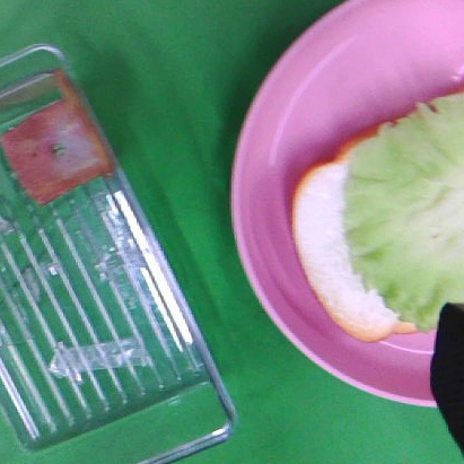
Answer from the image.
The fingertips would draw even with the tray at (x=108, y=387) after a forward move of 15 cm.
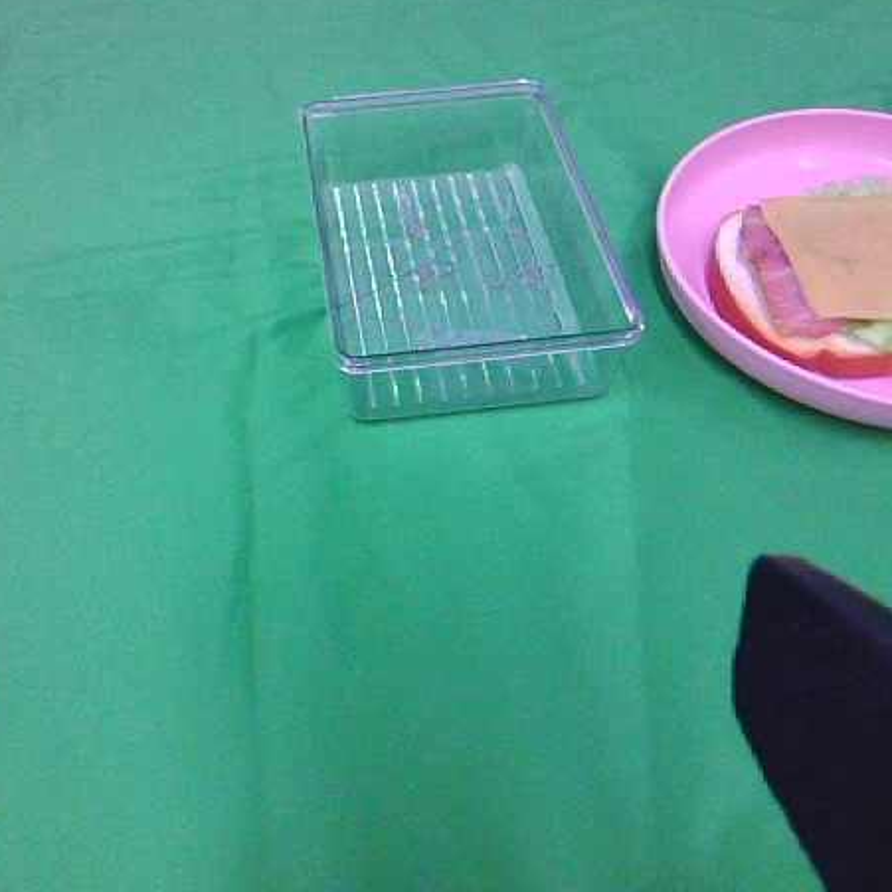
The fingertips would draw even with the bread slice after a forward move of 31 cm.
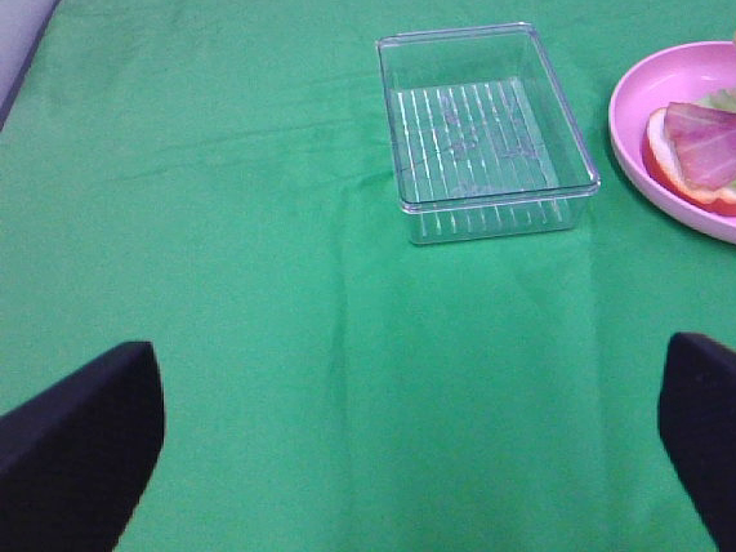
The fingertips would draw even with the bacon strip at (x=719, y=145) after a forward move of 34 cm.
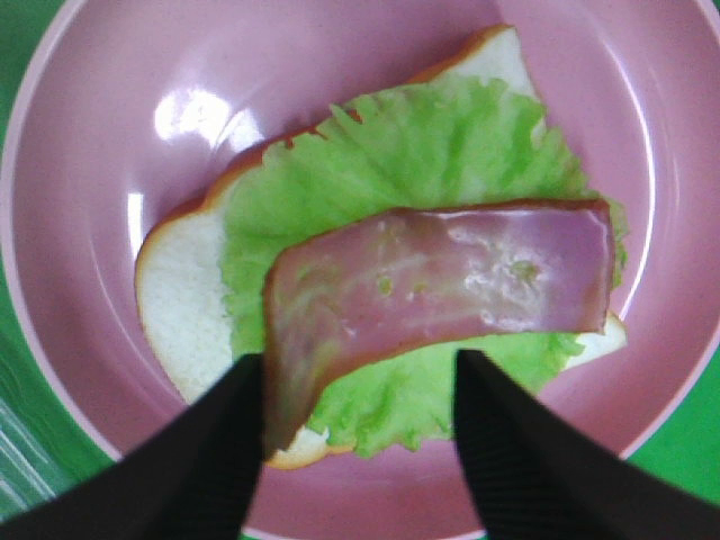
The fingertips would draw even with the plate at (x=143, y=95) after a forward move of 6 cm.
